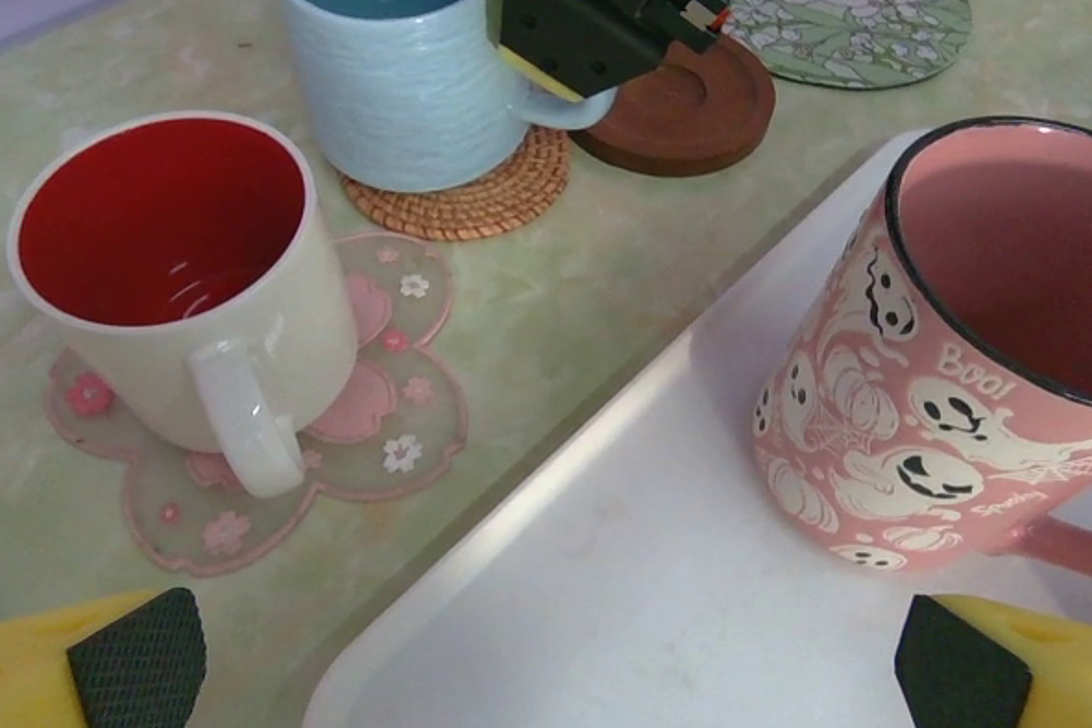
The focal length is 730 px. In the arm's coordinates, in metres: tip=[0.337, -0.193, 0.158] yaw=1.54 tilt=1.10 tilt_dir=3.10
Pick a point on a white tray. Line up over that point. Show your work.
White tray: pixel (595, 655)
Going straight down, the gripper lands at: (538, 722)
Offset right in the image ≈ 0.017 m
Offset up in the image ≈ 0.020 m
Image right, in the arm's axes = (cos(yaw), sin(yaw)) = (cos(1.54), sin(1.54)) = (0.031, 1.000)
Image up, in the arm's axes = (-sin(yaw), cos(yaw)) = (-1.000, 0.031)
Move = offset right × image right + offset up × image up = 0.017 × (0.031, 1.000) + 0.020 × (-1.000, 0.031) = (-0.019, 0.018) m
Goal = tip + move = (0.337, -0.193) + (-0.019, 0.018) = (0.318, -0.175) m
Distance to move = √((-0.019)² + 0.018²) = 0.026 m
Lined up before moving (within 0.02 m)? 0.026 ≥ 0.02, so no
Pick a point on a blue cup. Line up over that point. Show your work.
Blue cup: pixel (401, 52)
Going straight down, the gripper lands at: (538, 722)
Offset right in the image ≈ -0.053 m
Offset up in the image ≈ 0.199 m
Image right, in the arm's axes = (cos(yaw), sin(yaw)) = (cos(1.54), sin(1.54)) = (0.031, 1.000)
Image up, in the arm's axes = (-sin(yaw), cos(yaw)) = (-1.000, 0.031)
Move = offset right × image right + offset up × image up = -0.053 × (0.031, 1.000) + 0.199 × (-1.000, 0.031) = (-0.201, -0.047) m
Goal = tip + move = (0.337, -0.193) + (-0.201, -0.047) = (0.136, -0.240) m
Distance to move = √((-0.201)² + (-0.047)²) = 0.206 m
Lined up before moving (within 0.02 m)? 0.206 ≥ 0.02, so no
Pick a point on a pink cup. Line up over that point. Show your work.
Pink cup: pixel (946, 377)
Going straight down, the gripper lands at: (538, 722)
Offset right in the image ≈ 0.087 m
Offset up in the image ≈ 0.057 m
Image right, in the arm's axes = (cos(yaw), sin(yaw)) = (cos(1.54), sin(1.54)) = (0.031, 1.000)
Image up, in the arm's axes = (-sin(yaw), cos(yaw)) = (-1.000, 0.031)
Move = offset right × image right + offset up × image up = 0.087 × (0.031, 1.000) + 0.057 × (-1.000, 0.031) = (-0.054, 0.089) m
Goal = tip + move = (0.337, -0.193) + (-0.054, 0.089) = (0.283, -0.104) m
Distance to move = √((-0.054)² + 0.089²) = 0.104 m
Lined up before moving (within 0.02 m)? 0.104 ≥ 0.02, so no
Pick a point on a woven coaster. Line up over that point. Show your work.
Woven coaster: pixel (486, 198)
Going straight down, the gripper lands at: (538, 722)
Offset right in the image ≈ -0.027 m
Offset up in the image ≈ 0.206 m
Image right, in the arm's axes = (cos(yaw), sin(yaw)) = (cos(1.54), sin(1.54)) = (0.031, 1.000)
Image up, in the arm's axes = (-sin(yaw), cos(yaw)) = (-1.000, 0.031)
Move = offset right × image right + offset up × image up = -0.027 × (0.031, 1.000) + 0.206 × (-1.000, 0.031) = (-0.207, -0.021) m
Goal = tip + move = (0.337, -0.193) + (-0.207, -0.021) = (0.130, -0.214) m
Distance to move = √((-0.207)² + (-0.021)²) = 0.208 m
Lined up before moving (within 0.02 m)? 0.208 ≥ 0.02, so no
